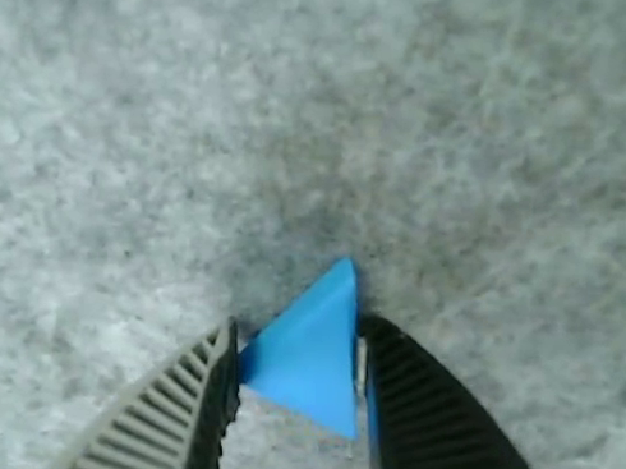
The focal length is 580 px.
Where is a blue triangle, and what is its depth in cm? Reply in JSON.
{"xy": [307, 353], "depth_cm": 11.0}
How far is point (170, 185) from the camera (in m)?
0.09
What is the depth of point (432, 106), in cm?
8.1
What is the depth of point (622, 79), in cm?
7.6
